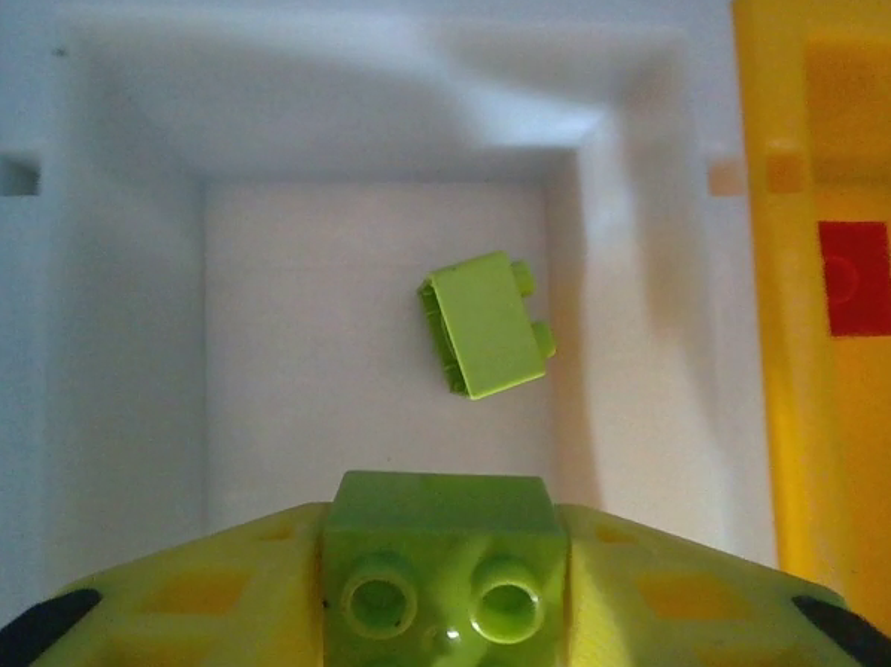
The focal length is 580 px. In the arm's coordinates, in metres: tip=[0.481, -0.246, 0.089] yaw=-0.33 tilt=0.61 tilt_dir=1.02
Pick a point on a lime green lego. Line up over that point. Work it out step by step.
Lime green lego: pixel (443, 536)
Spot straight below the gripper: (442, 533)
Error right in the image ≈ -0.003 m
Error up in the image ≈ 0.004 m
Image right, in the arm's axes = (cos(yaw), sin(yaw)) = (cos(-0.33), sin(-0.33)) = (0.946, -0.324)
Image up, in the arm's axes = (-sin(yaw), cos(yaw)) = (0.324, 0.946)
Move = error right × image right + error up × image up = -0.003 × (0.946, -0.324) + 0.004 × (0.324, 0.946) = (-0.002, 0.005) m
New position = tip + move = (0.481, -0.246) + (-0.002, 0.005) = (0.479, -0.241) m
Distance to move = √((-0.002)² + 0.005²) = 0.005 m
Lined up before the move (within 0.02 m)? 0.005 < 0.02, so yes
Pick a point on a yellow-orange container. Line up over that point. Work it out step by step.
Yellow-orange container: pixel (793, 413)
Spot straight below the gripper: (442, 533)
Error right in the image ≈ 0.057 m
Error up in the image ≈ 0.019 m
Image right, in the arm's axes = (cos(yaw), sin(yaw)) = (cos(-0.33), sin(-0.33)) = (0.946, -0.324)
Image up, in the arm's axes = (-sin(yaw), cos(yaw)) = (0.324, 0.946)
Move = error right × image right + error up × image up = 0.057 × (0.946, -0.324) + 0.019 × (0.324, 0.946) = (0.060, 0.000) m
New position = tip + move = (0.481, -0.246) + (0.060, 0.000) = (0.541, -0.246) m
Distance to move = √(0.060² + 0.000²) = 0.060 m
Lined up before the move (within 0.02 m)? 0.060 ≥ 0.02, so no
